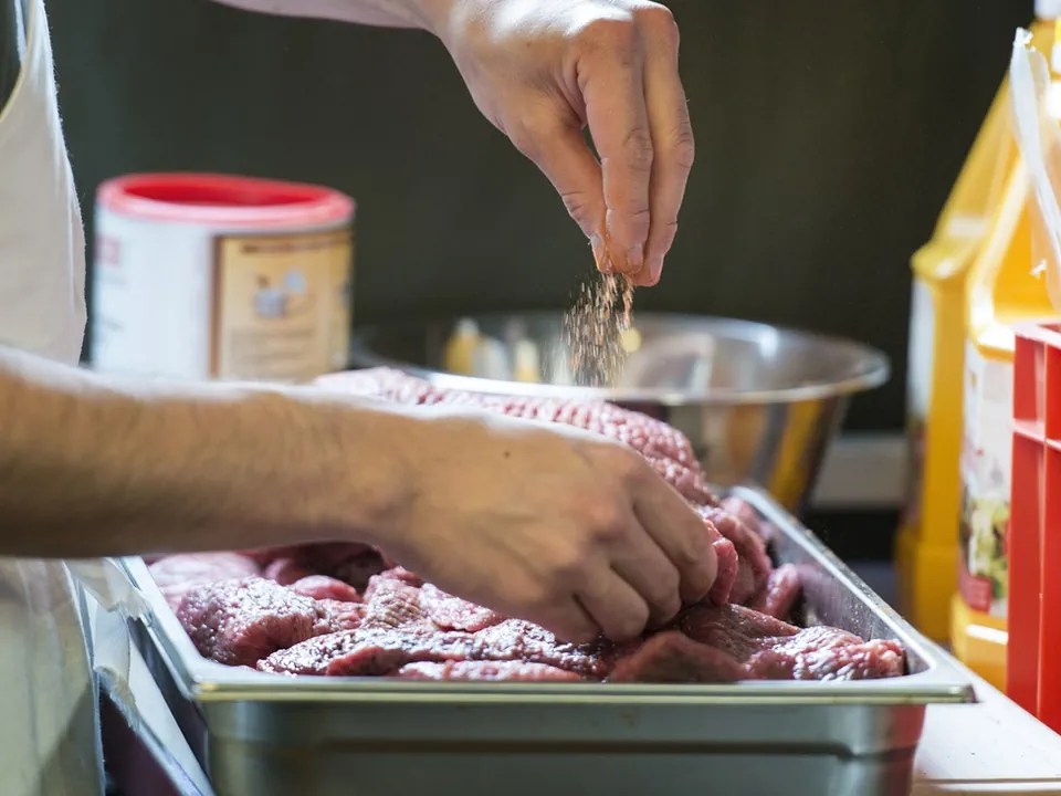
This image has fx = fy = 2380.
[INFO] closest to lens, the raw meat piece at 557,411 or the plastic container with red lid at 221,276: the raw meat piece
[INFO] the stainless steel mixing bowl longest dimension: 30 centimetres
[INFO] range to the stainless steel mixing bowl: 140 centimetres
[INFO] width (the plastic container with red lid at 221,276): 15 centimetres
